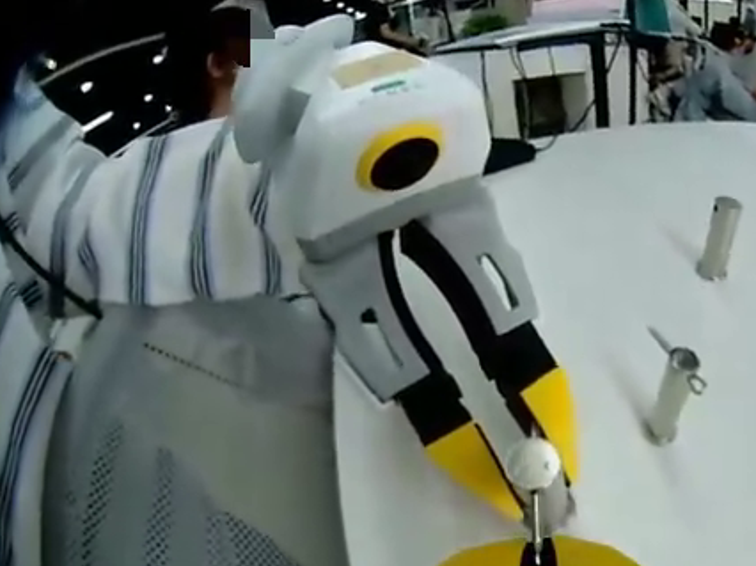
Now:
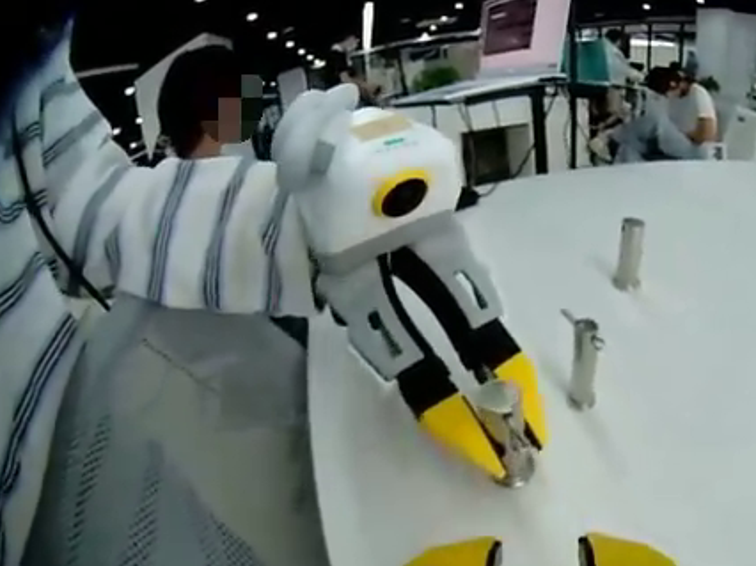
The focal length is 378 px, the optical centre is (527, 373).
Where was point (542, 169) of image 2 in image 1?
[603, 122]
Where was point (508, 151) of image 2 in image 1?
[563, 101]
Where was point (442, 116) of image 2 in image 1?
[492, 62]
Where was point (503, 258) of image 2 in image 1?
[566, 228]
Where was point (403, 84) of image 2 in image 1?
[450, 32]
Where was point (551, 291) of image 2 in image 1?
[624, 276]
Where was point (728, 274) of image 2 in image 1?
out of view
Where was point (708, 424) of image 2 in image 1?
out of view
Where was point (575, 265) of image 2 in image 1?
[652, 242]
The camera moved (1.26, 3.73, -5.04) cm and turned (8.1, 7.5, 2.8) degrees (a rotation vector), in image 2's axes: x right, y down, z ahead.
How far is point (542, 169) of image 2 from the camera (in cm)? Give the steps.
Match in image 1: (603, 122)
Lens distortion: too large to triangulate
Depth ≈ 89.0 cm
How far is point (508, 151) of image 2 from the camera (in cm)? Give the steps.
Match in image 1: (563, 101)
Lens distortion: too large to triangulate
Depth ≈ 208.7 cm
